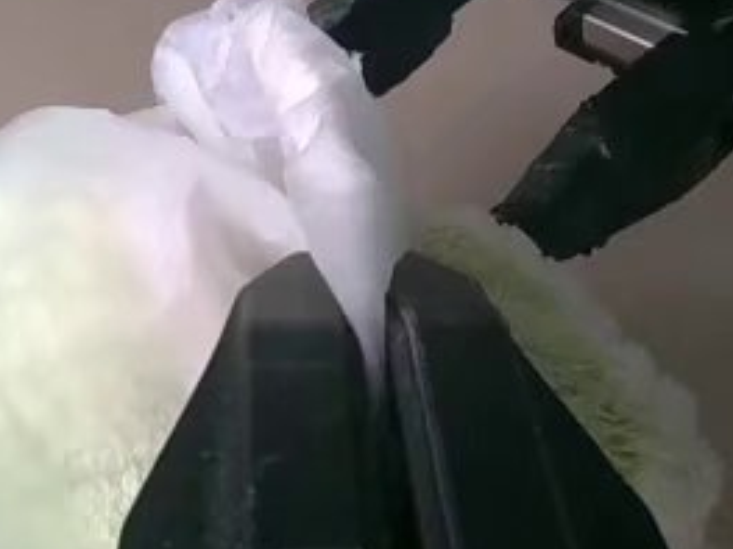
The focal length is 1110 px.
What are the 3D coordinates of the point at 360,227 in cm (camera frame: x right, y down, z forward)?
(-0.1, -0.4, 8.7)

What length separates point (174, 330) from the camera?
4.28 inches

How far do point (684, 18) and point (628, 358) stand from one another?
10.2cm

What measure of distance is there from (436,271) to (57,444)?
47 millimetres

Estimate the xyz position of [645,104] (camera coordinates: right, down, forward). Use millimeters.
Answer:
(44, -28, 182)

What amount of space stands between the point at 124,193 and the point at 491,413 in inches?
2.34

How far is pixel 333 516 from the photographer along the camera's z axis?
2.54 inches

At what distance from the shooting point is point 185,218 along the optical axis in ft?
0.364

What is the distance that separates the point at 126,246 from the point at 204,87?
0.019 m

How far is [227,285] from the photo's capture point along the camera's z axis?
4.12 inches

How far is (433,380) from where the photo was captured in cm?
7.3

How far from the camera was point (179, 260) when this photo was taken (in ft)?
0.361

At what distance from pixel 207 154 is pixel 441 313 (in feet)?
0.143

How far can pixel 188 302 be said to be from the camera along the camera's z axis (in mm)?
108

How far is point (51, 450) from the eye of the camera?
109 millimetres

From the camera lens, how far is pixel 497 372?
0.074m

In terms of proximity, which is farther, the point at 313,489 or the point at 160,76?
the point at 160,76

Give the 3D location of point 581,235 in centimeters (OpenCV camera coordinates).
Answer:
(3.3, -0.6, 17.6)

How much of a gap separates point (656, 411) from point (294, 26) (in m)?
0.055
